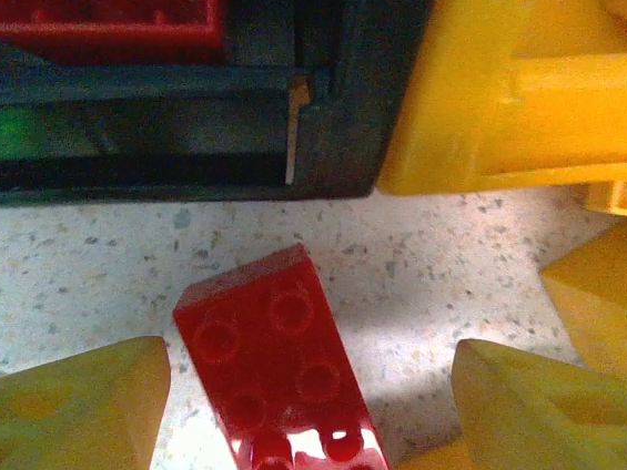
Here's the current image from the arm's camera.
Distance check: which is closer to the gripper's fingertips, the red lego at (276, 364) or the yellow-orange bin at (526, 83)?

red lego

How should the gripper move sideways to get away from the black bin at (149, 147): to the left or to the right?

right

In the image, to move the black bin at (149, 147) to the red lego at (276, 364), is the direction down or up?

down

